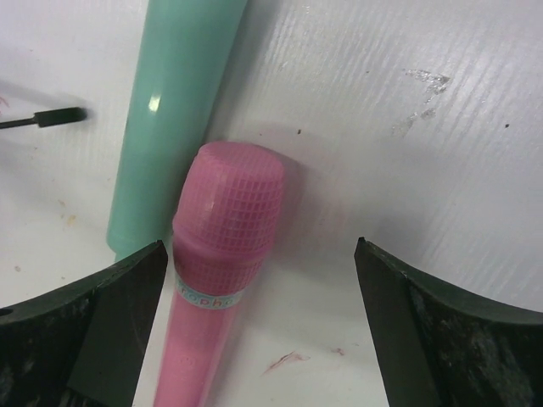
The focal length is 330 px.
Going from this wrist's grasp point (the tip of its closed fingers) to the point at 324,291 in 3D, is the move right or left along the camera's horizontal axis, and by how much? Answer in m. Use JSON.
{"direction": "right", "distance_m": 0.033}

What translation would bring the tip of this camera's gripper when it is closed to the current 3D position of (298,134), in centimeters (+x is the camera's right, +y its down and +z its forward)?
(1.7, -5.2, 0.5)

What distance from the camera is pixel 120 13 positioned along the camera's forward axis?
6.16 inches

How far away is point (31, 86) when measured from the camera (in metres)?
0.18

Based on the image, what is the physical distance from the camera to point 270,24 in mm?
141

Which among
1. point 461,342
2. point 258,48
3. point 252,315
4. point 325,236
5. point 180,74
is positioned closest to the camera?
point 461,342

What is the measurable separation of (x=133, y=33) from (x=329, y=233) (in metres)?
0.14

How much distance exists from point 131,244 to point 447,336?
0.462 ft

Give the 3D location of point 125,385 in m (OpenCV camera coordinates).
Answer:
(-0.048, 0.059, 0.107)

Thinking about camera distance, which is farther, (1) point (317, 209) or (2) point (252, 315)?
(2) point (252, 315)

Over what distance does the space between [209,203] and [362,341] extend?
117 millimetres

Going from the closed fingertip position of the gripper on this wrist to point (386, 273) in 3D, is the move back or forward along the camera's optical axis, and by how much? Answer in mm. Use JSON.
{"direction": "back", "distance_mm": 41}

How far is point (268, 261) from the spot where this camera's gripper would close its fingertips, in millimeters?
33

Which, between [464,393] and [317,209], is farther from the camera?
[317,209]

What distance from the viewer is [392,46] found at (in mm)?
132

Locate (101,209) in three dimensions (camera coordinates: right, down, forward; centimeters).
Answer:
(-10.3, 0.2, 19.8)

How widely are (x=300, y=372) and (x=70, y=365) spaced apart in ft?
0.50

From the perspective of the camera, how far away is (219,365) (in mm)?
215

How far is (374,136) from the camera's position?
0.14 meters

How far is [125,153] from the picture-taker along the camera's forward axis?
14.6cm

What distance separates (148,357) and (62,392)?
0.17 m

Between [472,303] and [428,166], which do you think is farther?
[428,166]

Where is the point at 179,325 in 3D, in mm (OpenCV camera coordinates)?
(-47, 60, 166)

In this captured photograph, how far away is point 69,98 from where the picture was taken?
17.9cm

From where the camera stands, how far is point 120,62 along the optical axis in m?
0.16

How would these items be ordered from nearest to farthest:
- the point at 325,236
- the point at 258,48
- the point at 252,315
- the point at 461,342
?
the point at 461,342 → the point at 258,48 → the point at 325,236 → the point at 252,315

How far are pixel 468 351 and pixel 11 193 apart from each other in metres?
0.26
